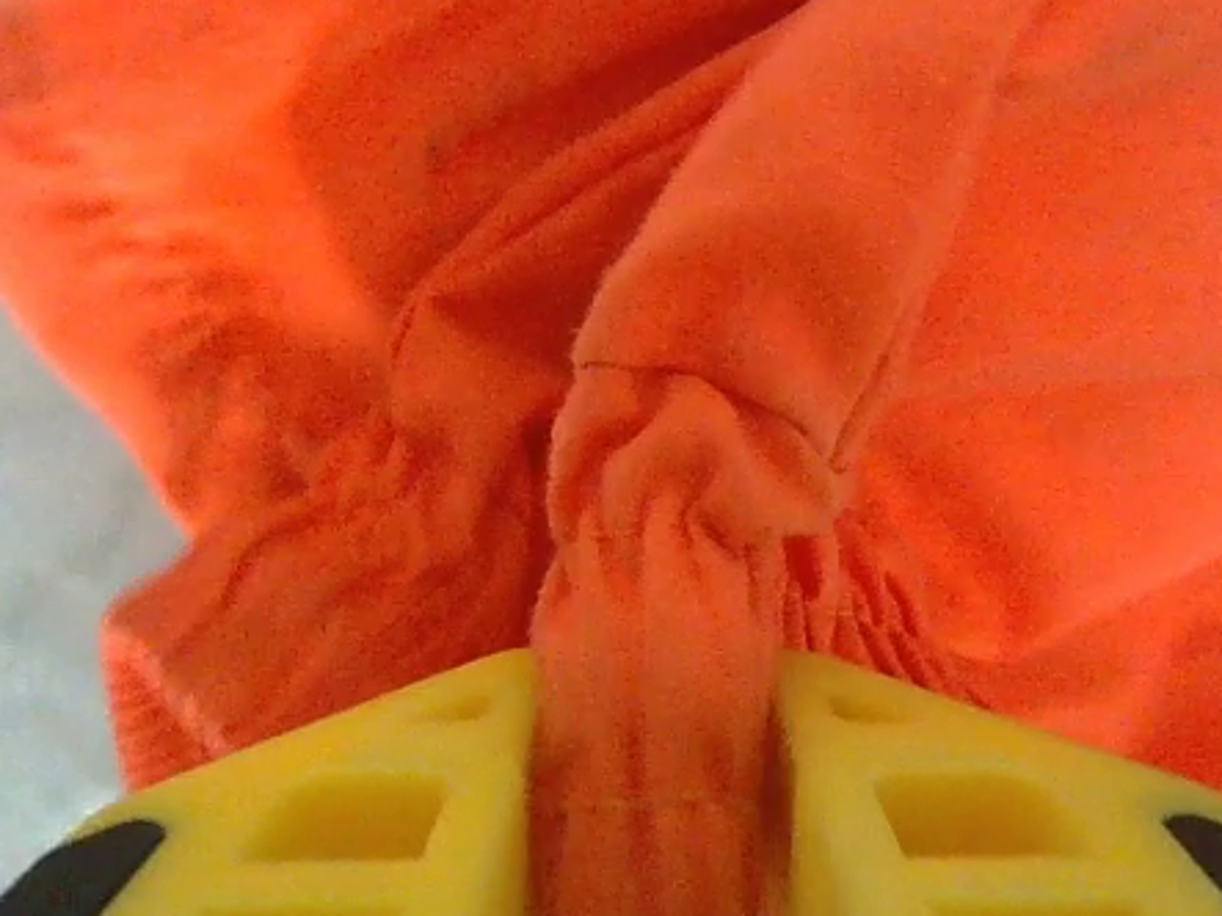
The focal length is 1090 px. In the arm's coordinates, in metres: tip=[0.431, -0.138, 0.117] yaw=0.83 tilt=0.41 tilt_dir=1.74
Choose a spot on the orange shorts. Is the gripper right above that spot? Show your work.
Orange shorts: pixel (1085, 188)
Spot straight below the gripper: (660, 708)
Gap right in the image ≈ 0.072 m
Gap up in the image ≈ 0.041 m
Image right, in the arm's axes = (cos(yaw), sin(yaw)) = (cos(0.83), sin(0.83)) = (0.675, 0.738)
Image up, in the arm's axes = (-sin(yaw), cos(yaw)) = (-0.738, 0.675)
Move = gap right × image right + gap up × image up = 0.072 × (0.675, 0.738) + 0.041 × (-0.738, 0.675) = (0.018, 0.081) m
Goal = tip + move = (0.431, -0.138) + (0.018, 0.081) = (0.449, -0.057) m
Length of the move = √(0.018² + 0.081²) = 0.083 m
Lined up (within 0.02 m)? 0.083 ≥ 0.02, so no
